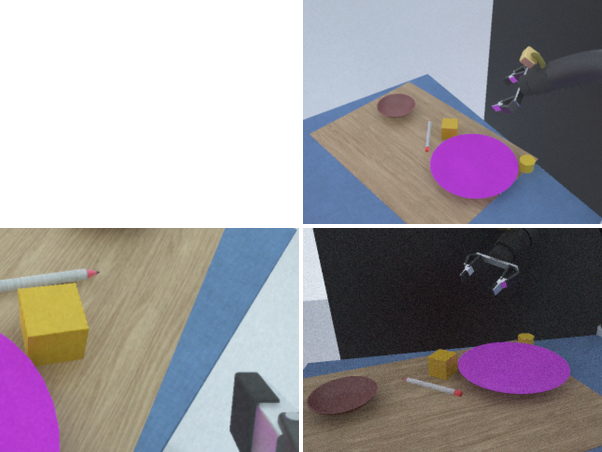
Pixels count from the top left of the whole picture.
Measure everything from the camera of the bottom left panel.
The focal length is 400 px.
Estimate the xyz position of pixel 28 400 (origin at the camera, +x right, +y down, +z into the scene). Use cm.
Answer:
(-9.3, 4.6, 30.1)

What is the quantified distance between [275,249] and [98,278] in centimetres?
23.1

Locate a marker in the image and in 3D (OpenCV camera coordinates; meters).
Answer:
(17,284), at (-0.124, -0.052, 0.367)

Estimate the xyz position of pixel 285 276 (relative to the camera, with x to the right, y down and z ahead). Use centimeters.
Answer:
(57.2, -26.7, 171.8)

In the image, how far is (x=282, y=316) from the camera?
5.194 feet

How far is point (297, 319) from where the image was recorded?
1593 mm

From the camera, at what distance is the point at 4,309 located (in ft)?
1.18

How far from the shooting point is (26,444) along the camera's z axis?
285mm

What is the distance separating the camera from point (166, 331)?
0.39m

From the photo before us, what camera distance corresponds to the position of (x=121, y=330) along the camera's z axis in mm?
378

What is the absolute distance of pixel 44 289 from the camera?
324 mm

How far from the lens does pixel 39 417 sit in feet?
0.96

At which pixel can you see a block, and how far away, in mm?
(53, 323), 307 mm

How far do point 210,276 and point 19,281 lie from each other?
205 millimetres
